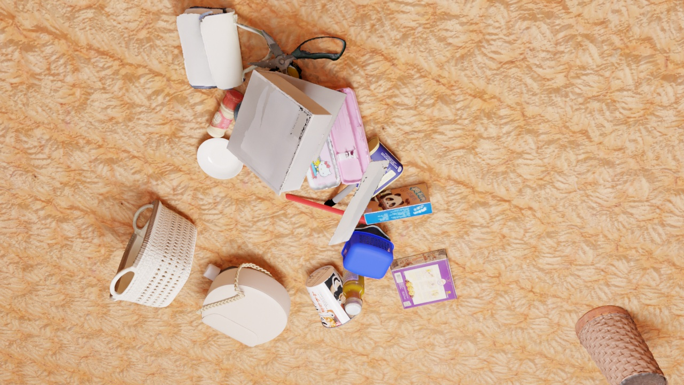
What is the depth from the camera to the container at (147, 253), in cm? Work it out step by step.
Edges: (159, 200), (123, 300)
Real size parallel to the image plane ≈ 24.6 cm
Size in the image = sqrt((159 - 123)^2 + (300 - 200)^2) = 106 px
Focal length ≈ 490 px
Depth = focal length * real size / size in the image = 490 * 24.6 / 106 = 113.7 cm
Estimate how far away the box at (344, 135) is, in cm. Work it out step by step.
Edges: (352, 89), (316, 190)
Real size parallel to the image plane ≈ 22.8 cm
Size in the image = sqrt((352 - 316)^2 + (190 - 89)^2) = 107 px
Depth = focal length * real size / size in the image = 490 * 22.8 / 107 = 104.4 cm
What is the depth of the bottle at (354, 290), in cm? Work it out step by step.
Edges: (353, 272), (353, 316)
Real size parallel to the image plane ≈ 10.7 cm
Size in the image = 316 - 272 = 44 px
Depth = focal length * real size / size in the image = 490 * 10.7 / 44 = 119.2 cm
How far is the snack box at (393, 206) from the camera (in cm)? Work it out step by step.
Edges: (363, 213), (430, 201)
Real size parallel to the image plane ≈ 15.6 cm
Size in the image = sqrt((430 - 363)^2 + (213 - 201)^2) = 68 px
Depth = focal length * real size / size in the image = 490 * 15.6 / 68 = 112.4 cm
